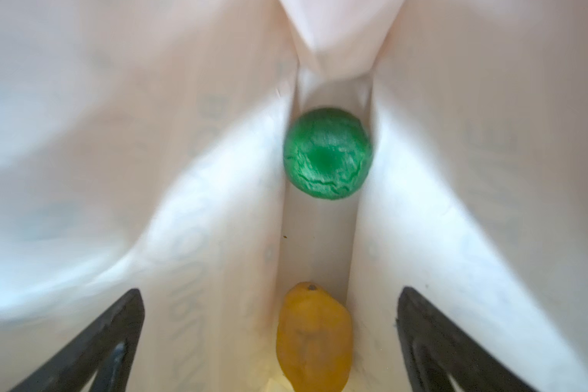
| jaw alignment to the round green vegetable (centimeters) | right: 4 and up: 1 |
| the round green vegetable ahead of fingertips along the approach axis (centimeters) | 10 |
